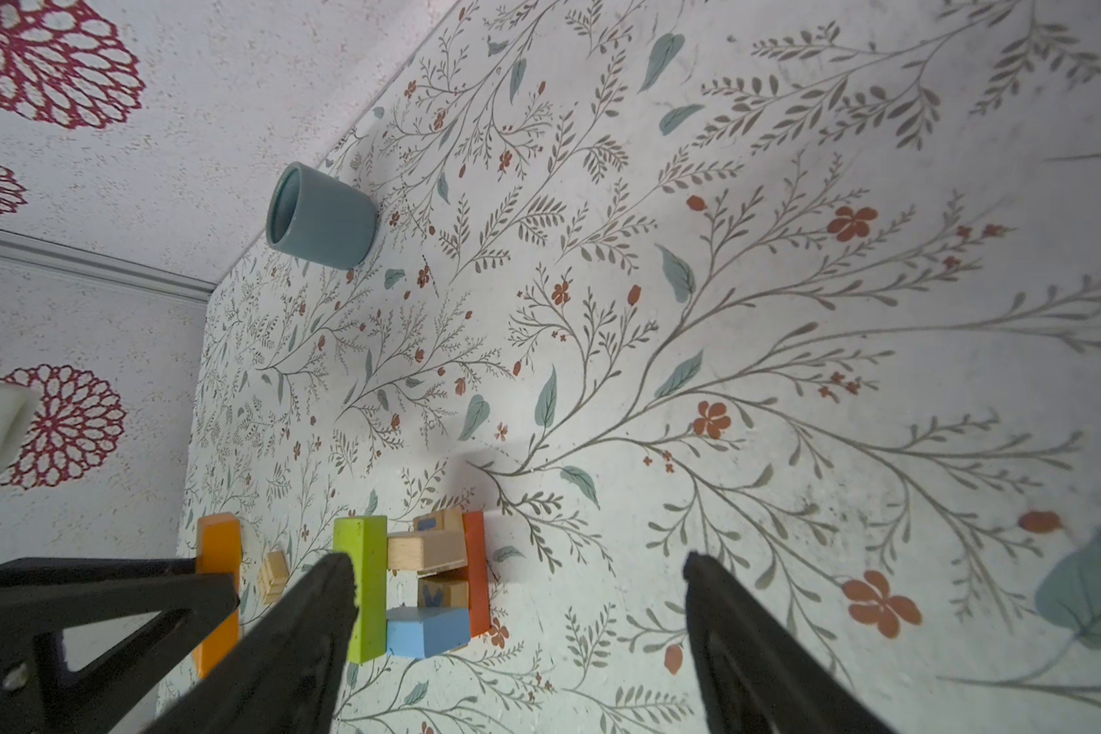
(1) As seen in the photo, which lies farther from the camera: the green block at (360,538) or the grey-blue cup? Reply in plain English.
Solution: Of the green block at (360,538) and the grey-blue cup, the camera is farther from the grey-blue cup.
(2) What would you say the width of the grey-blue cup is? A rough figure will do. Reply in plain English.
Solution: Edge to edge, the grey-blue cup spans 0.07m.
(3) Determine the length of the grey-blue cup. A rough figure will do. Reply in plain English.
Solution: Measured end to end, the grey-blue cup is approximately 0.10m.
